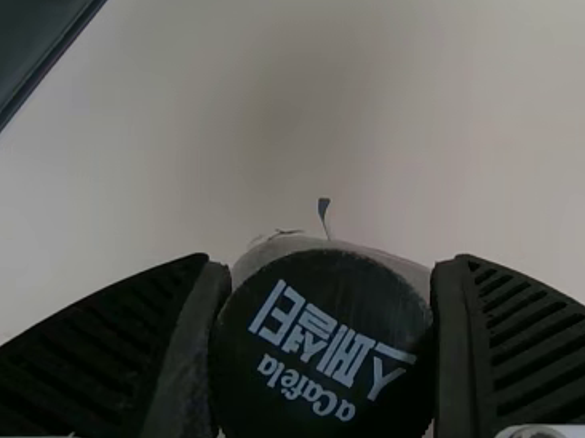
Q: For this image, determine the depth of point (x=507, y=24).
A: 32.4 centimeters
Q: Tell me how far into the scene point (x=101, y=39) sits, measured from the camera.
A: 34.8 centimeters
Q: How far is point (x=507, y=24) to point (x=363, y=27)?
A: 7.8 centimeters
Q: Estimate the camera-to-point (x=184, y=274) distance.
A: 12.0 centimeters
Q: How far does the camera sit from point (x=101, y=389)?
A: 9.0 centimeters
